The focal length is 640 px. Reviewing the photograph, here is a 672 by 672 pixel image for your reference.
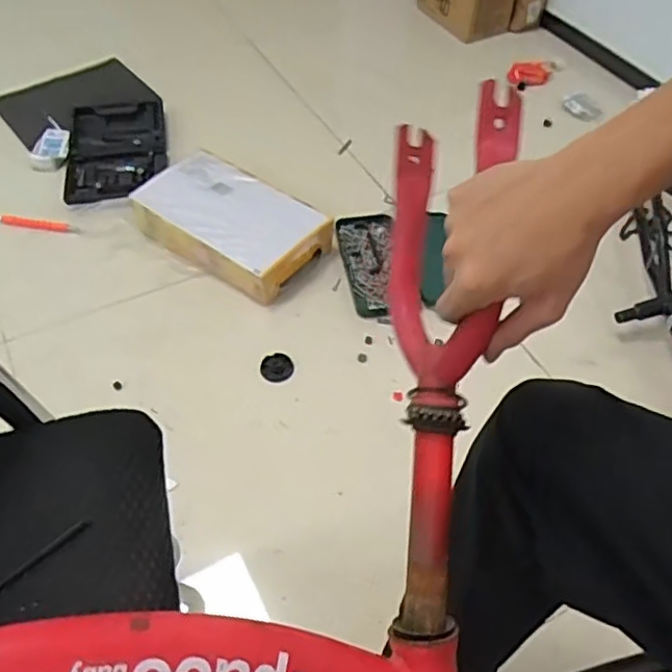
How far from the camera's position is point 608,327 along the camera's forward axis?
3.770 ft

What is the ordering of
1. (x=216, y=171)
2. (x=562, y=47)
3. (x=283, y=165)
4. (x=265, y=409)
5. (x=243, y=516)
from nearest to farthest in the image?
(x=243, y=516) → (x=265, y=409) → (x=216, y=171) → (x=283, y=165) → (x=562, y=47)

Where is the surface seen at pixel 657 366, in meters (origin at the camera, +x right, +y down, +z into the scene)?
(0.561, 0.054, 1.120)

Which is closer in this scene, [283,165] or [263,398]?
[263,398]

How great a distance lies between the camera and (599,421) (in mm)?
479

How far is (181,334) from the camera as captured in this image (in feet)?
3.670

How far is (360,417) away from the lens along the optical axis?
3.349 feet

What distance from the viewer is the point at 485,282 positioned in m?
0.377

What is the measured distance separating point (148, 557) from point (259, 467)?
531 millimetres

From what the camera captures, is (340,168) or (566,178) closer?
(566,178)

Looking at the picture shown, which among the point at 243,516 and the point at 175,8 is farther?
the point at 175,8

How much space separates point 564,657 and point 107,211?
107.3 cm

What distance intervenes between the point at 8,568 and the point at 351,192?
1.156m

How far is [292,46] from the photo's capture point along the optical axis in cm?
179.9

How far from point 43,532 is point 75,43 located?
209.9 centimetres

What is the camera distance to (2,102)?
151.9 centimetres

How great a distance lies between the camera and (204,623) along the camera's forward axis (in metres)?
0.391

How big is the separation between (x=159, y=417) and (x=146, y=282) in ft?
0.947

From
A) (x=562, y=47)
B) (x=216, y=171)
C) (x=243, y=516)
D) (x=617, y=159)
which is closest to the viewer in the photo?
(x=617, y=159)

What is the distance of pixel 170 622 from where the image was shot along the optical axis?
0.382 m

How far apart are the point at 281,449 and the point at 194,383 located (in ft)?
0.626

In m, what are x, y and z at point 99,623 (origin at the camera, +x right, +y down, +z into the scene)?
(-0.136, 0.165, 0.369)

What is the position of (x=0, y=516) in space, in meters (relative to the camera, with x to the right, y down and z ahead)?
(-0.235, 0.127, 0.451)
